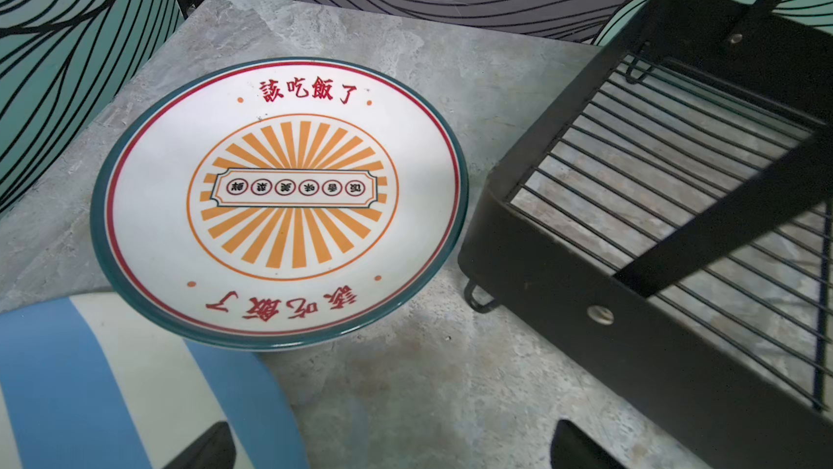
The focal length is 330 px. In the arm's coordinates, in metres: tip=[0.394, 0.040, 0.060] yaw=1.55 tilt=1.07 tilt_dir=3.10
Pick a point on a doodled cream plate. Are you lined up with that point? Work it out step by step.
Doodled cream plate: pixel (280, 193)
Spot straight below the gripper: (386, 453)
Error right in the picture ≈ -0.065 m
Error up in the picture ≈ 0.127 m
Picture right, in the arm's axes = (cos(yaw), sin(yaw)) = (cos(1.55), sin(1.55)) = (0.021, 1.000)
Picture up, in the arm's axes = (-sin(yaw), cos(yaw)) = (-1.000, 0.021)
Move = error right × picture right + error up × picture up = -0.065 × (0.021, 1.000) + 0.127 × (-1.000, 0.021) = (-0.128, -0.062) m
New position = tip + move = (0.394, 0.040) + (-0.128, -0.062) = (0.266, -0.022) m
Distance to move = √((-0.128)² + (-0.062)²) = 0.142 m
Lined up (within 0.02 m)? 0.142 ≥ 0.02, so no
